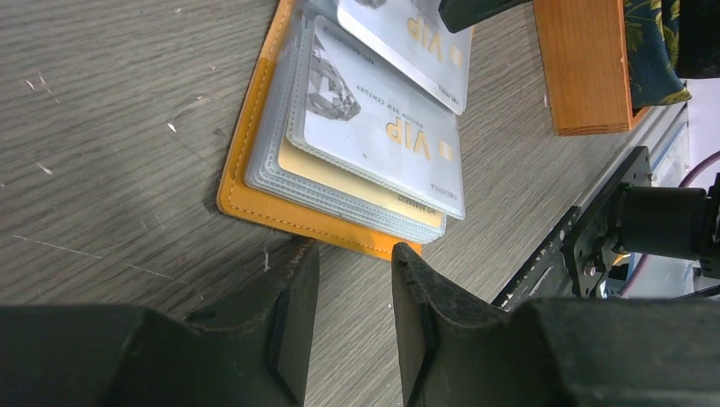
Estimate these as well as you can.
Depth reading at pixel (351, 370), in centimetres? 17.1 cm
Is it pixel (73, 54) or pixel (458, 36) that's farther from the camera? pixel (458, 36)
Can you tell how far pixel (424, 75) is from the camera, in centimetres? 15.8 cm
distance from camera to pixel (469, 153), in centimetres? 21.4 cm
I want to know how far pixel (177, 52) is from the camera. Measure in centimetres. 11.6 cm
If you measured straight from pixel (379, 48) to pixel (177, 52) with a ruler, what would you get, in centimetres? 7.0 cm
